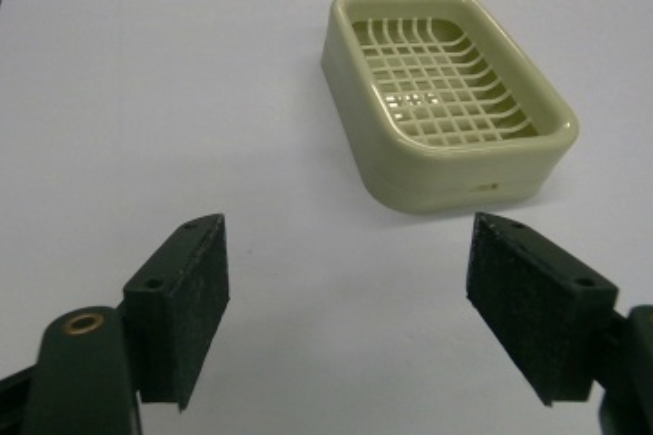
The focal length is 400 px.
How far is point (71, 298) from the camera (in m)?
0.14
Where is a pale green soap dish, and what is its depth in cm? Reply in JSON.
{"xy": [459, 120], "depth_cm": 17.9}
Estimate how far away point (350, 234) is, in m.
0.16
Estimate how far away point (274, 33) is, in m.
0.24
